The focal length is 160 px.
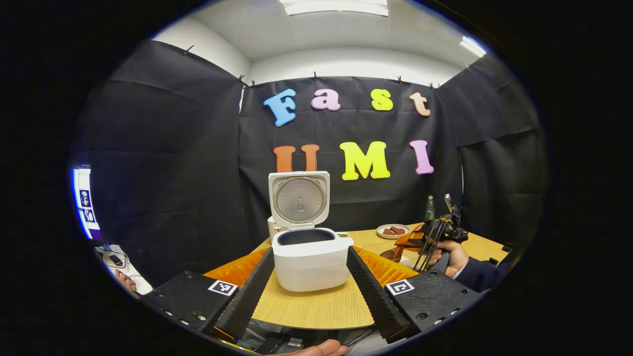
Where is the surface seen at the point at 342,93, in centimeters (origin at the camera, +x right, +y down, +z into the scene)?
(20.4, -77.3, 104.7)

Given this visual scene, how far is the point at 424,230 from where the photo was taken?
253 millimetres

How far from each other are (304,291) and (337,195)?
759 millimetres

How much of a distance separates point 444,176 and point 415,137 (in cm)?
43.7

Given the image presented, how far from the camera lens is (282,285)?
348mm

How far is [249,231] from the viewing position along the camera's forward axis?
3.305ft

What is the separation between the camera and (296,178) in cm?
57.0

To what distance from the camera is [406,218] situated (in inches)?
38.91

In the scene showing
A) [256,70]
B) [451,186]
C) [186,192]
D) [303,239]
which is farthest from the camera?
[256,70]

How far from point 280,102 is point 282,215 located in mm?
972

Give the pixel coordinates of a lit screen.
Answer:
[84,203]

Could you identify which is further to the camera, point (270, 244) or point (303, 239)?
point (270, 244)

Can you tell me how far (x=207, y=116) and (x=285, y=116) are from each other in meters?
0.557

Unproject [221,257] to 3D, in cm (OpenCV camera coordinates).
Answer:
(-59.9, 55.2, 74.6)

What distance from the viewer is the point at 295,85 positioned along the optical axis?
1052 millimetres

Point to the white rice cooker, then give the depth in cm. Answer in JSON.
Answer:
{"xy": [309, 269], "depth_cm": 32.0}

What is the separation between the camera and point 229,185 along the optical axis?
0.907 m

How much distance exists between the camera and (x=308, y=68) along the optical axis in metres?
1.103
